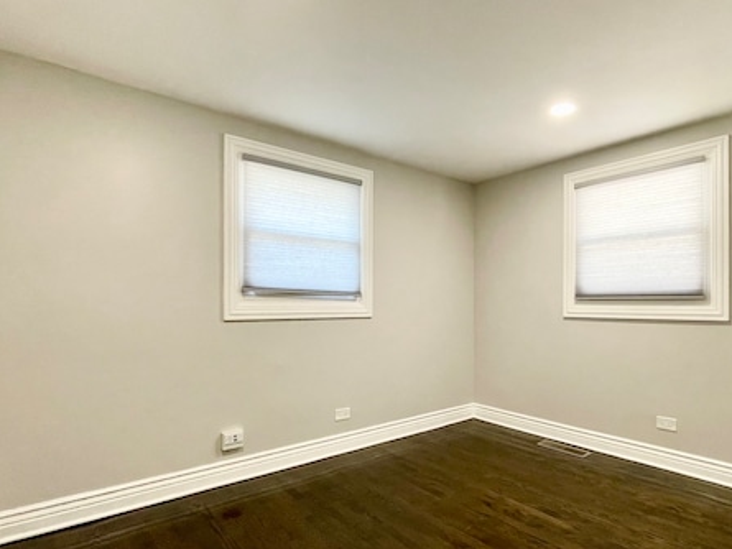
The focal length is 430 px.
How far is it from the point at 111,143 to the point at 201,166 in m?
0.51

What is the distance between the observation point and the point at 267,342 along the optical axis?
10.8ft

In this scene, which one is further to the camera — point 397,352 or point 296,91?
point 397,352

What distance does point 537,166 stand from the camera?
4047 millimetres

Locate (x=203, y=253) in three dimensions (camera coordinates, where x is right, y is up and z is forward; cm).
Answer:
(-107, 12, 309)

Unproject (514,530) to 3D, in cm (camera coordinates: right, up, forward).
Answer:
(82, -140, 217)

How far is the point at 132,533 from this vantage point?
239cm

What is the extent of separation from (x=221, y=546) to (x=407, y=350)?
2.27 metres

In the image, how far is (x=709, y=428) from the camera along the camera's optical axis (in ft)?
8.80

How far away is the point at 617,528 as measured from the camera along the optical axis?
6.94 ft

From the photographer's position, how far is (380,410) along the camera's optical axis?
3.83 metres

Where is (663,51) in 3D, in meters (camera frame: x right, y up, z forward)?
(1.58, 1.17, 2.15)

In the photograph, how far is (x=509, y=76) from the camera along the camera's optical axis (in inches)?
98.8

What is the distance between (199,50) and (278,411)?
237cm

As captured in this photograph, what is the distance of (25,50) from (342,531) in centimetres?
305

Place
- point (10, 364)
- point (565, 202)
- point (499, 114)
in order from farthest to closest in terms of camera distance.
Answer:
point (565, 202)
point (499, 114)
point (10, 364)

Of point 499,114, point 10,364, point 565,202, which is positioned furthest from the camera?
point 565,202

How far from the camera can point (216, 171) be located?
3.19 meters

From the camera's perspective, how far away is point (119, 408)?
2.73m

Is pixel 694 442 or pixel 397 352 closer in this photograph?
pixel 694 442

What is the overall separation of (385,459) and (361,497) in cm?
69

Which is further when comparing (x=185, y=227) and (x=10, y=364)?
(x=185, y=227)

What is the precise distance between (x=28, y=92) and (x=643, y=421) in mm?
4521
